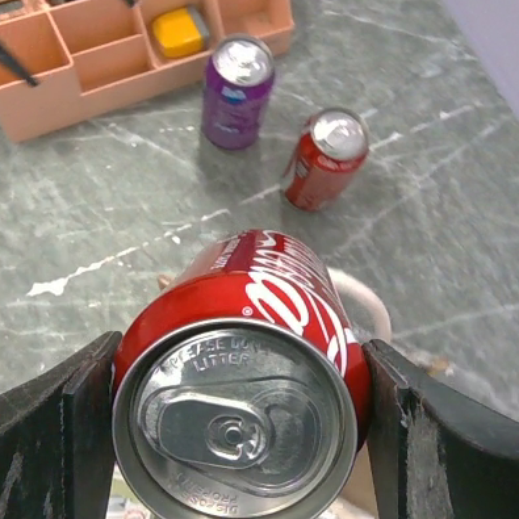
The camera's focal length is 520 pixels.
What's the physical length of the purple can at [239, 76]?
approximately 0.112 meters

Measure the width of the purple can at [239, 76] from the image.
approximately 0.060 meters

Longest side of the red beverage can at [333, 149] — how long?
approximately 0.109 meters

